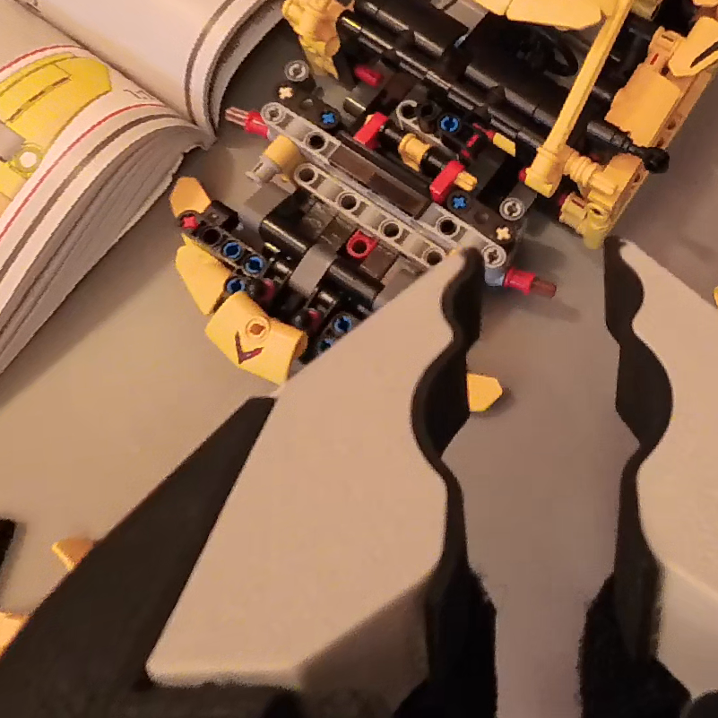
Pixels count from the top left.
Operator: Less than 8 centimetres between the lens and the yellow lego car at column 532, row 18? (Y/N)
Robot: N
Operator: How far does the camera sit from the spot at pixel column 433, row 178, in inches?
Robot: 8 inches
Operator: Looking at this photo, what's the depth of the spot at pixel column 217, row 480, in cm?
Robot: 9 centimetres
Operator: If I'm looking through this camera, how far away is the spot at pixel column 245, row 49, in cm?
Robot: 24 centimetres
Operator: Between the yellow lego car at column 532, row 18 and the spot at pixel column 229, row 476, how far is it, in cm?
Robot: 14 centimetres
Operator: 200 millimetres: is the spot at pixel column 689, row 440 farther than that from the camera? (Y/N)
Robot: N
